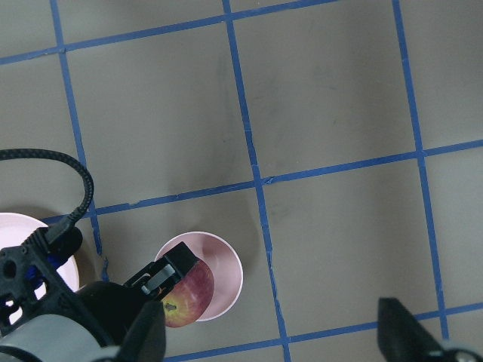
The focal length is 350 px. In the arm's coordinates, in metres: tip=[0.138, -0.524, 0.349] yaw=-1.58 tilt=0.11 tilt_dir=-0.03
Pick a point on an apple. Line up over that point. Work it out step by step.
Apple: at (186, 302)
Where the gripper would land: (253, 224)
Offset right in the image ≈ -0.080 m
Offset up in the image ≈ -0.076 m
Image right, in the arm's axes = (cos(yaw), sin(yaw)) = (cos(-1.58), sin(-1.58)) = (-0.009, -1.000)
Image up, in the arm's axes = (-sin(yaw), cos(yaw)) = (1.000, -0.009)
Move = offset right × image right + offset up × image up = -0.080 × (-0.009, -1.000) + (-0.076) × (1.000, -0.009) = (-0.075, 0.081) m
Goal = tip + move = (0.138, -0.524) + (-0.075, 0.081) = (0.063, -0.443) m
Length of the move = √((-0.075)² + 0.081²) = 0.110 m
Lined up to begin with (within 0.02 m)? 0.110 ≥ 0.02, so no
